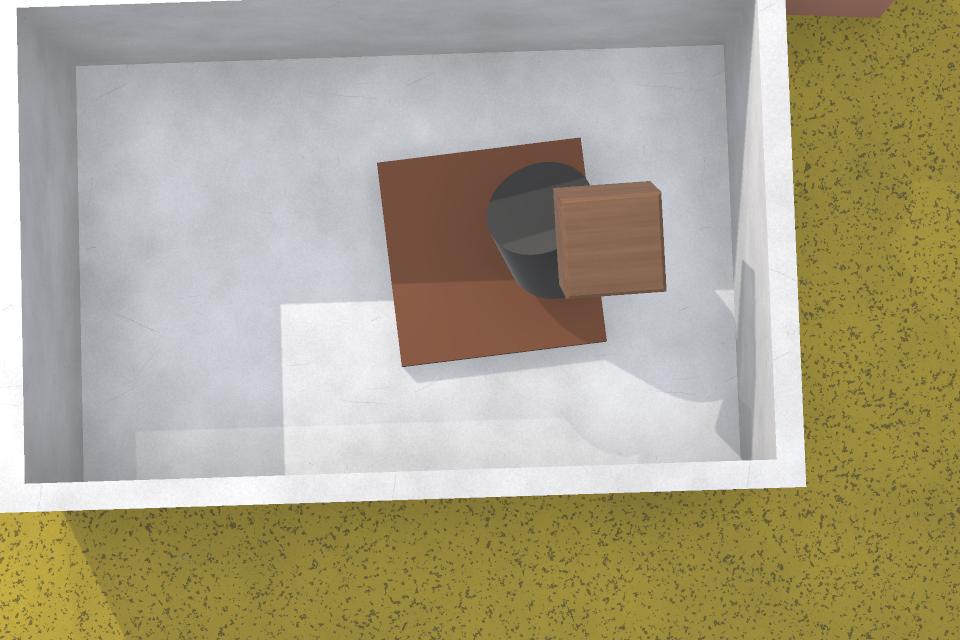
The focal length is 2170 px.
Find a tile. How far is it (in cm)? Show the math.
Position in the image: (465, 263)
Edges: (479, 150), (504, 353)
Apparent span = sqrt((504 - 479)^2 + (353 - 150)^2) = 205 px
Actual span ≈ 8.7 cm
Distance = focal length * actual span / apparent span = 2170 * 8.7 / 205 = 92.1 cm
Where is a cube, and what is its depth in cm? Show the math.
Position in the image: (610, 239)
Edges: (606, 184), (614, 295)
Apparent span = sqrt((614 - 606)^2 + (295 - 184)^2) = 111 px
Actual span ≈ 4.5 cm
Distance = focal length * actual span / apparent span = 2170 * 4.5 / 111 = 88.0 cm
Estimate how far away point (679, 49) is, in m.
0.935
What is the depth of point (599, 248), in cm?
83.0
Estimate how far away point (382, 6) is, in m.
0.837
